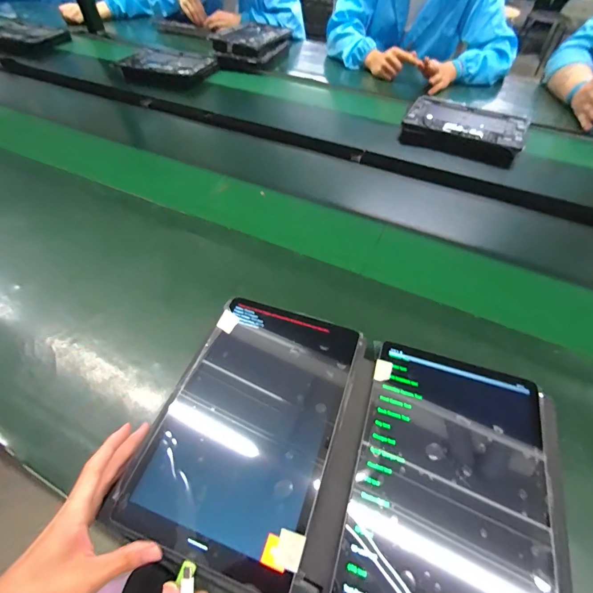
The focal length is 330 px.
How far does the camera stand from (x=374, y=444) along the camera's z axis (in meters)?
0.320

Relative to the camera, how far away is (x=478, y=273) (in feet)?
1.728

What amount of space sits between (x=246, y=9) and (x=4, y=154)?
3.276ft

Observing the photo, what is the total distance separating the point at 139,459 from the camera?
0.313m

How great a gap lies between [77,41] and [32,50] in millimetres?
145

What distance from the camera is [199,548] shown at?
0.898 feet

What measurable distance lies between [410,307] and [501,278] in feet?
0.618

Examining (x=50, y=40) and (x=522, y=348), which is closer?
(x=522, y=348)

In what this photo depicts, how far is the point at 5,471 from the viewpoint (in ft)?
3.283

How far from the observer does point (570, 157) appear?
0.740m

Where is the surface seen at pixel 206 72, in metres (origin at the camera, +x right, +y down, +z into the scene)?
(-0.263, -0.657, 0.968)

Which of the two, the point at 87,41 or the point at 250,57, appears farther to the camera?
the point at 87,41

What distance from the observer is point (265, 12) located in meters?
1.172

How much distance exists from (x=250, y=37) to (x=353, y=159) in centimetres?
64.0

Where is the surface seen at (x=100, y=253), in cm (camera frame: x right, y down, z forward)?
(-33.0, -7.2, 55.7)

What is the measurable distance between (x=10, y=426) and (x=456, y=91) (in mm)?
1270

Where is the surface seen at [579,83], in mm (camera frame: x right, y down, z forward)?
(716, -539, 835)

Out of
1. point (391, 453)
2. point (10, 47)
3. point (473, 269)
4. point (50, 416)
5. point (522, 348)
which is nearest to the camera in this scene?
point (391, 453)

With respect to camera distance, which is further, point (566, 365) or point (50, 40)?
point (50, 40)

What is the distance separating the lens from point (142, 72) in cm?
93.4

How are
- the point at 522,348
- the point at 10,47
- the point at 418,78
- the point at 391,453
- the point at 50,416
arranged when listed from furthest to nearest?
the point at 10,47
the point at 418,78
the point at 522,348
the point at 50,416
the point at 391,453

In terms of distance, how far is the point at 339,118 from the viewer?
0.961 metres

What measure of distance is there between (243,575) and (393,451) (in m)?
0.164
